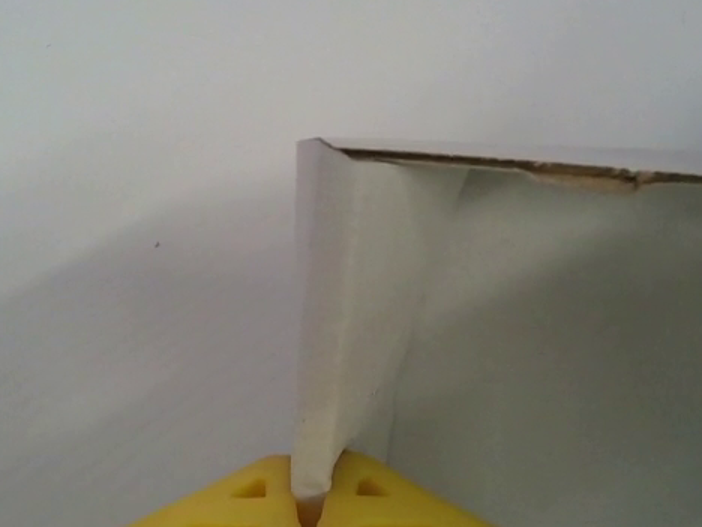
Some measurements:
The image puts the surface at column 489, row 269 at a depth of 5.7 inches.
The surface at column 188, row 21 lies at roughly 9.1 inches from the camera.
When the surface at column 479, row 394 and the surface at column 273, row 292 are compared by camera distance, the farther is the surface at column 273, row 292.
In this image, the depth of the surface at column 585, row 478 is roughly 5.5 inches.
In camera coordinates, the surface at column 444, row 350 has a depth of 5.6 inches.
